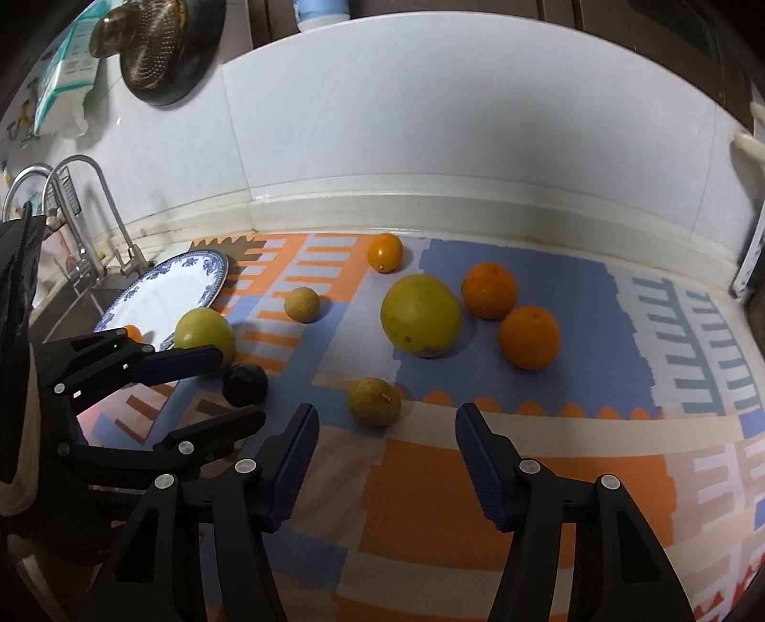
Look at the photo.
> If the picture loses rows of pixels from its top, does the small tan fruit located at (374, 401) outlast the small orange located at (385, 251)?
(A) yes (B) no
(A)
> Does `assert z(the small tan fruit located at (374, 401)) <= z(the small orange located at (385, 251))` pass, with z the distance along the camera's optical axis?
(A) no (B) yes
(B)
